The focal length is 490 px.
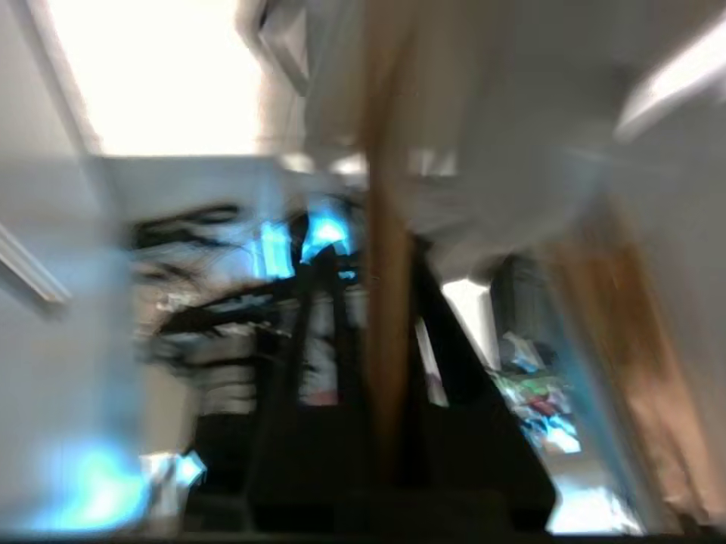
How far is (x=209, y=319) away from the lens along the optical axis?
384 millimetres

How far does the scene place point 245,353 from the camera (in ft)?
1.24

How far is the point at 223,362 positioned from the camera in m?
0.38

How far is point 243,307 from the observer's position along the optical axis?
37.6 centimetres

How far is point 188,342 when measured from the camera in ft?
1.28

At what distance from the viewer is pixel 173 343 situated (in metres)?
0.39

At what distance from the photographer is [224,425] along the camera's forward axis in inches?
13.98

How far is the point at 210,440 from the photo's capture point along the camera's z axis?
35.1 centimetres
